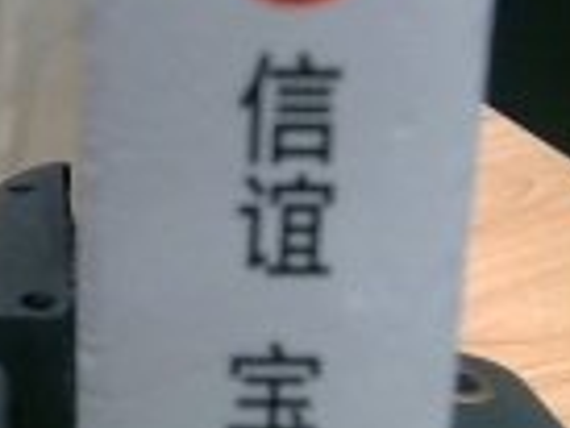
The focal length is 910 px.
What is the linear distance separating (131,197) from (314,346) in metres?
0.013

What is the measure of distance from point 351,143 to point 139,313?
14 mm

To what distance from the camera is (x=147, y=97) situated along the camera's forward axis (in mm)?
44

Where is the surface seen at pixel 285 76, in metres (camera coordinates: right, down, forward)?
(0.000, -0.007, 0.045)

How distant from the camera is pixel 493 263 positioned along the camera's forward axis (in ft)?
1.246

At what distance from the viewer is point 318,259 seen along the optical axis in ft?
0.160

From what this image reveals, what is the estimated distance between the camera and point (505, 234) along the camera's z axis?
15.72 inches

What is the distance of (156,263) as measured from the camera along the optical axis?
0.154ft

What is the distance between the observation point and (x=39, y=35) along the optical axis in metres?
0.249

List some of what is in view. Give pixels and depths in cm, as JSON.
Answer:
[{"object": "white book", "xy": [289, 209], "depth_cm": 4.7}]

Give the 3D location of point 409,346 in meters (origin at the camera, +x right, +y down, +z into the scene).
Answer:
(0.006, 0.007, 0.052)

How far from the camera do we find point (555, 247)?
40.2 centimetres

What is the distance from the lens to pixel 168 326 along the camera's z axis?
0.158ft
